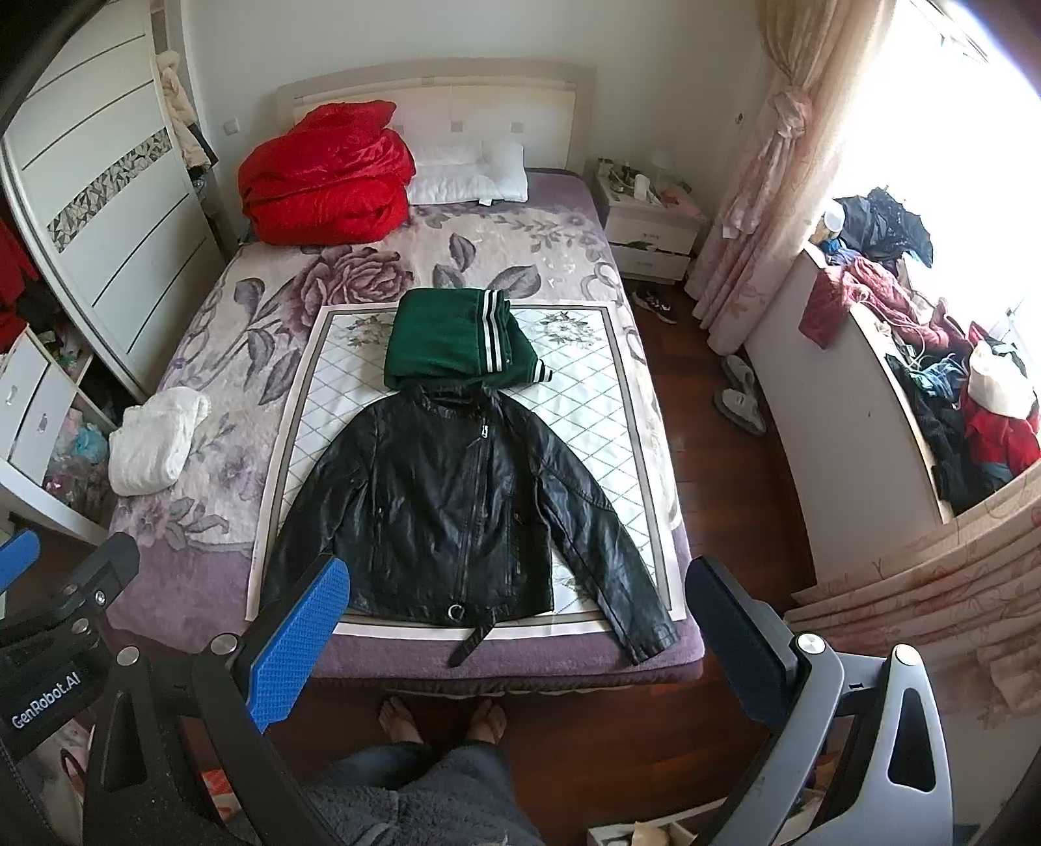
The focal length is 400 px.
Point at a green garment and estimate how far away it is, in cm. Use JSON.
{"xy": [449, 333], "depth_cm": 89.8}
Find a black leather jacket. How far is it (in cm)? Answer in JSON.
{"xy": [442, 494], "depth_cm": 77.7}
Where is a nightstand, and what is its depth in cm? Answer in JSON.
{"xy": [652, 239], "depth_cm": 165.8}
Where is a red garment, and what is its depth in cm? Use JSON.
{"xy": [330, 180], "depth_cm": 100.5}
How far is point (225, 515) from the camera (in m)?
0.714
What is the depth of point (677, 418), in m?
1.510
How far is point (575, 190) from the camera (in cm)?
149.5
